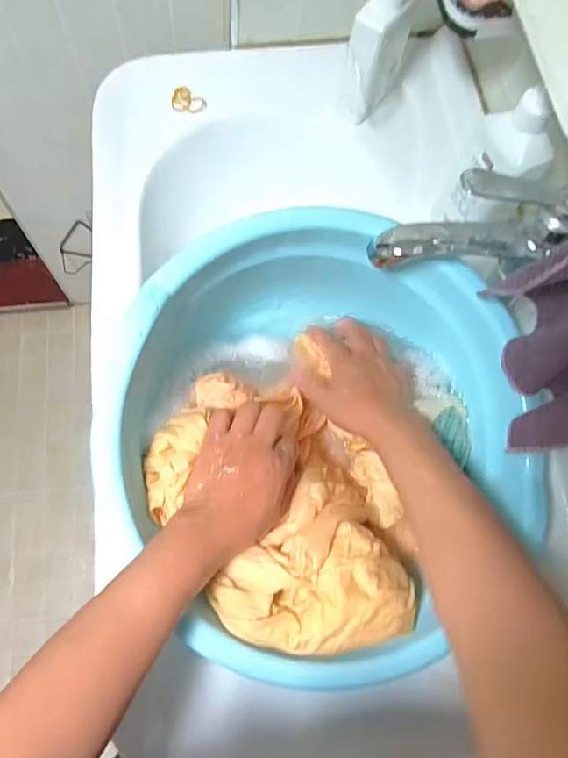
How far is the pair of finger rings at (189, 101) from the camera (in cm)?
65.0
